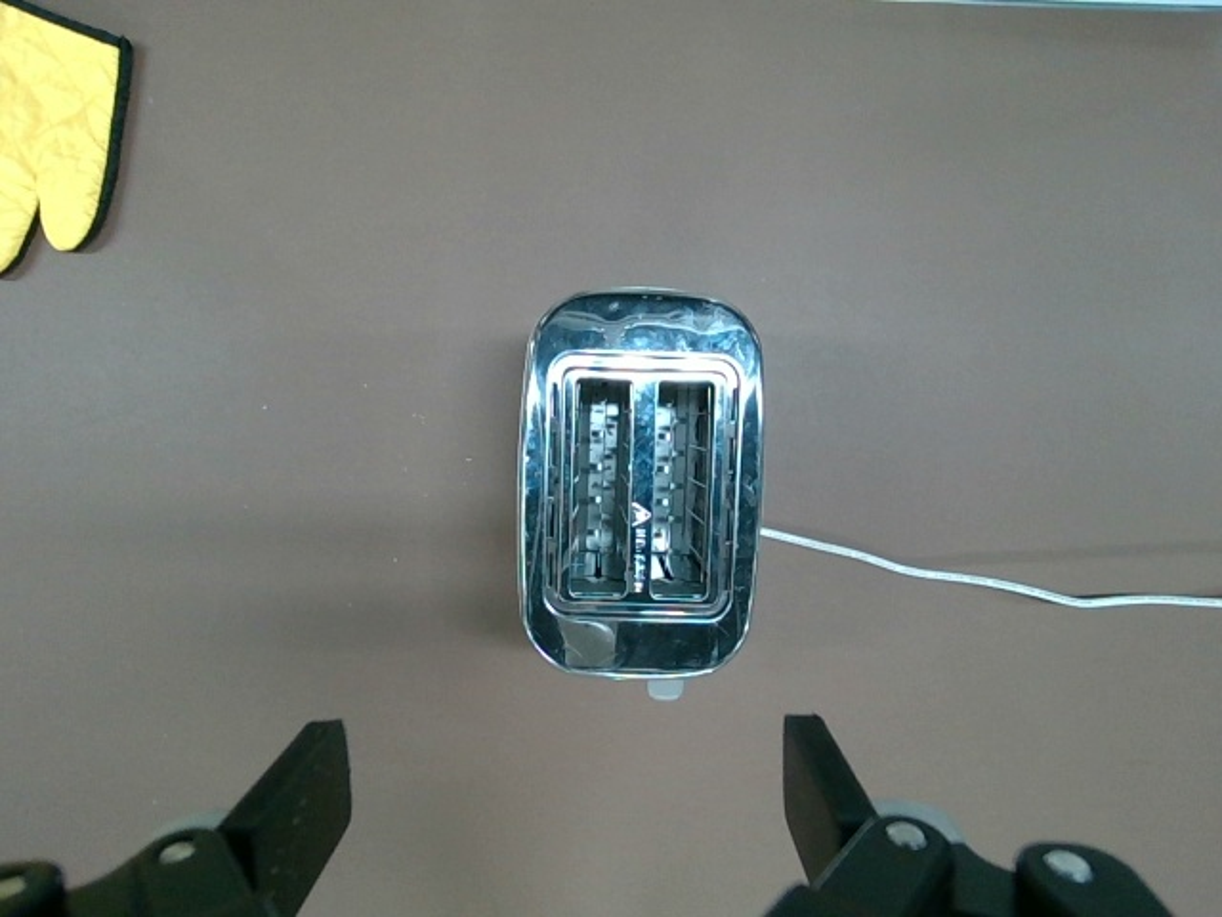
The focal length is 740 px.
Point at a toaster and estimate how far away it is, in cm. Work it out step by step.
Pixel: (646, 484)
Endpoints: (640, 291), (640, 677)
Span in pixels = 677 - 291 = 386 px
Actual span: about 24.4 cm
Depth = focal length * actual span / span in pixels = 740 * 24.4 / 386 = 46.8 cm
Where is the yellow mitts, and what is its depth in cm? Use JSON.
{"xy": [48, 134], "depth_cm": 59.8}
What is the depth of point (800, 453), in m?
0.641
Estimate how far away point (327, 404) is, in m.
0.633
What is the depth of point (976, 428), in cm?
64.3
